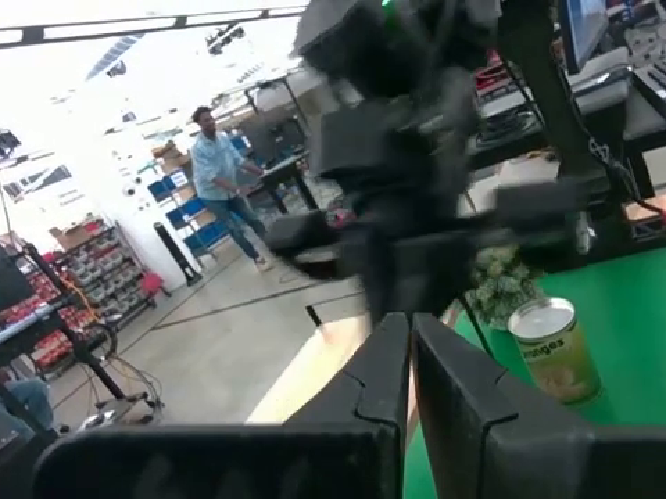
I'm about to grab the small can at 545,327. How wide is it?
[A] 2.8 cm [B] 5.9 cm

B

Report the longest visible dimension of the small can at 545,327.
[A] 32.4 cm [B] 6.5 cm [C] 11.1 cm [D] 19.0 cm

C

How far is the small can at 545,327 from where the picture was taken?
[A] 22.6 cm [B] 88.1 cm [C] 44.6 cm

C

